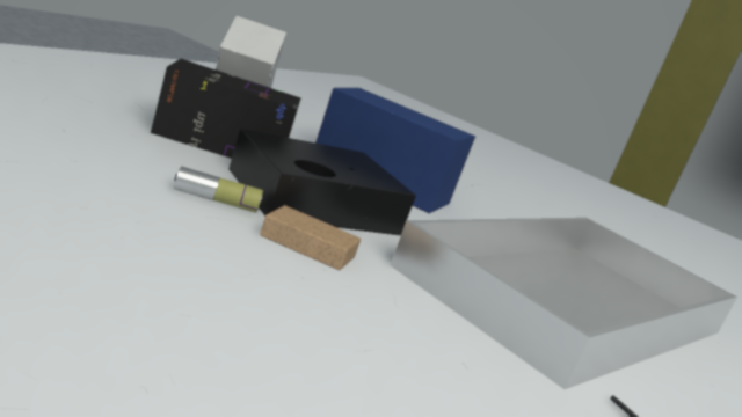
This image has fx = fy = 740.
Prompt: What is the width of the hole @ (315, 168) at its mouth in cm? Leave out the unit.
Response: 2.8

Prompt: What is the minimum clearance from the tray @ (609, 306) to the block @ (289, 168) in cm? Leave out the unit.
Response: 3.5

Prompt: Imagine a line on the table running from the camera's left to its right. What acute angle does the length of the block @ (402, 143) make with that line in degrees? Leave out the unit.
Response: 25

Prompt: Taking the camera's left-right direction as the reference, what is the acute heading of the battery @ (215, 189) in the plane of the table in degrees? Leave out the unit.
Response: 4

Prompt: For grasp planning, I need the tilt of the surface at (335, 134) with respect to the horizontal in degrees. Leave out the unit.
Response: 90

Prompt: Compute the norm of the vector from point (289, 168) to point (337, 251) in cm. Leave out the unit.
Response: 7.2

